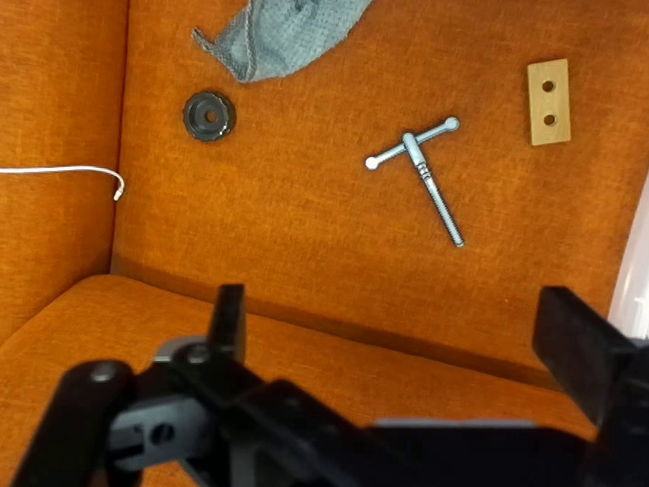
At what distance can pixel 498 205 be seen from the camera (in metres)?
0.649

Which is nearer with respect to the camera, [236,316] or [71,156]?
[236,316]

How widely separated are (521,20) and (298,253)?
373 mm

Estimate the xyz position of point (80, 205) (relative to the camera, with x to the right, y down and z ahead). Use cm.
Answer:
(-31.8, -4.9, 67.9)

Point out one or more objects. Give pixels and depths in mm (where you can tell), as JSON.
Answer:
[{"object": "stem", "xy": [440, 205], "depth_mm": 653}, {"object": "dark ring", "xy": [201, 121]}, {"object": "seat", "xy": [294, 223], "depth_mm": 690}, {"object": "wooden block", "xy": [550, 102], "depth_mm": 598}, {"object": "crossbar", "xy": [393, 153], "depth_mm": 647}]

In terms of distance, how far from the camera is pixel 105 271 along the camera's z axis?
2.518ft

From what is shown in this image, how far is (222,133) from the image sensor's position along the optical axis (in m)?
0.666

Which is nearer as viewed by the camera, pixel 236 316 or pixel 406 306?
pixel 236 316

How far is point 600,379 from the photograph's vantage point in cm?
13.2

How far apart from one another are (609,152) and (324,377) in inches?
15.94

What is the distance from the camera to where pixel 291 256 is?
0.700 meters

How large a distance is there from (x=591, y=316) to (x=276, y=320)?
0.594 m

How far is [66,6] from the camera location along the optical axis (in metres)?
0.580

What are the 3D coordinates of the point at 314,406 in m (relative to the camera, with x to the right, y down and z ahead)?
(-0.002, 0.028, 0.092)

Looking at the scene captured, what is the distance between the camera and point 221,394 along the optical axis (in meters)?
0.100

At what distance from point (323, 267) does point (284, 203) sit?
98mm

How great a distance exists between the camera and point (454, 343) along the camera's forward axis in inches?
27.53

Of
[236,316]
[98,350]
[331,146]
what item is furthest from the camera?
[331,146]
